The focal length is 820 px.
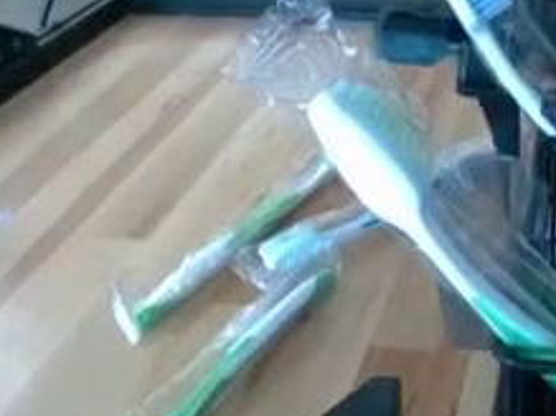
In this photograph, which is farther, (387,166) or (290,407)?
(290,407)

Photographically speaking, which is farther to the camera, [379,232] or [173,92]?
[173,92]

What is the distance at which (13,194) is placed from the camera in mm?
514

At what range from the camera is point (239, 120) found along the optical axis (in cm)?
56.0

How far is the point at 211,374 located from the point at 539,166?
0.156 m

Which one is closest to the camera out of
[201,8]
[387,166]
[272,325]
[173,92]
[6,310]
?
[387,166]

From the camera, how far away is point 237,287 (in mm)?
398

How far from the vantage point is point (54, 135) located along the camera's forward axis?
1.896ft

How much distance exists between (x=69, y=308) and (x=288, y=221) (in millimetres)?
113

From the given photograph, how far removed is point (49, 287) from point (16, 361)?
0.176 ft

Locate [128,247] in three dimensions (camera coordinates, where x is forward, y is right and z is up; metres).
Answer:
(0.445, -0.074, -0.021)

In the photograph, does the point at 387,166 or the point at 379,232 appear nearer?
the point at 387,166

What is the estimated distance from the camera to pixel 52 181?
1.707 feet

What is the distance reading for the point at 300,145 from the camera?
1.692 ft

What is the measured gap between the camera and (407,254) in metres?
0.398

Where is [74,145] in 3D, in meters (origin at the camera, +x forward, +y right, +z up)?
(0.558, -0.123, 0.037)

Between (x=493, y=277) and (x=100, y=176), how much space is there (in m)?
0.368

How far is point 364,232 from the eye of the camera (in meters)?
0.419

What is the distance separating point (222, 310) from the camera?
0.384 meters

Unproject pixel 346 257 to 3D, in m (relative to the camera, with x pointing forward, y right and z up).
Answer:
(0.404, 0.034, -0.024)

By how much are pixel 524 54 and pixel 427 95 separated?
303 mm

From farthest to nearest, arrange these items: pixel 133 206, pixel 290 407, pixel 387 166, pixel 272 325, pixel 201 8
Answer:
pixel 201 8, pixel 133 206, pixel 272 325, pixel 290 407, pixel 387 166

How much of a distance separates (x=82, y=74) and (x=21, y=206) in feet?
0.635
